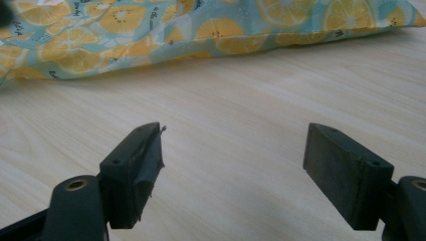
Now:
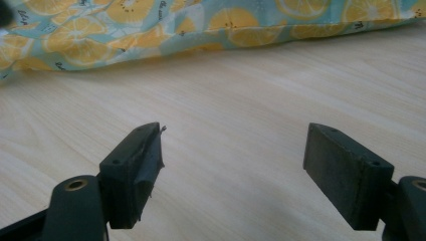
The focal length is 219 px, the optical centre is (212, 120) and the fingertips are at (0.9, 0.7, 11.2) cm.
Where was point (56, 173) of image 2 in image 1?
[48, 178]
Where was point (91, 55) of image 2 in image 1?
[85, 64]
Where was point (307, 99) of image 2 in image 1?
[291, 104]
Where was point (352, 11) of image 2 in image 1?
[331, 20]
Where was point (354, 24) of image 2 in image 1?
[334, 32]
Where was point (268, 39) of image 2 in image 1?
[254, 47]
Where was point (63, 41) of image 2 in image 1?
[57, 51]
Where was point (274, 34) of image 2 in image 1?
[259, 43]
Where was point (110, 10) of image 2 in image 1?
[102, 21]
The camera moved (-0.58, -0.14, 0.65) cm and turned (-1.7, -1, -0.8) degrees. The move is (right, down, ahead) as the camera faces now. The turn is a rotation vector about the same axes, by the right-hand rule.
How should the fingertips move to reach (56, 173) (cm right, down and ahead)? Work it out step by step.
Same point in image 1: (48, 178)
Lens distortion: small
With the camera's turn undone = (48, 178) rotated by (1.7, 1, 0.8) degrees = (54, 168)
Shift in y = 168 - 173 = -5 px, too small to triangulate
Estimated depth: about 14.3 cm
Right of the camera = (x - centre x) * depth / focal length = (56 - 212) * 14.3 / 219 = -10.2 cm
Down from the camera = (y - centre y) * depth / focal length = (173 - 120) * 14.3 / 219 = 3.5 cm
From the fingertips = (right, down, depth) - fingertips = (-10.2, 3.5, 14.3) - (0.9, 0.7, 11.2) = (-11.1, 2.8, 3.1) cm
Would closing now pinch that exact spot? no
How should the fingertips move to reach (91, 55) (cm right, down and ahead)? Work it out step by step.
Same point in image 1: (85, 64)
Lens distortion: small
With the camera's turn undone = (85, 64) rotated by (1.7, 1, 0.8) degrees = (90, 56)
Shift in x = 90 - 91 = -1 px, too small to triangulate
Estimated depth: about 18.2 cm
Right of the camera = (x - centre x) * depth / focal length = (91 - 212) * 18.2 / 219 = -10.1 cm
Down from the camera = (y - centre y) * depth / focal length = (55 - 120) * 18.2 / 219 = -5.4 cm
From the fingertips = (right, down, depth) - fingertips = (-10.1, -5.4, 18.2) - (0.9, 0.7, 11.2) = (-11.0, -6.1, 7.0) cm
Would closing now pinch that exact spot? no
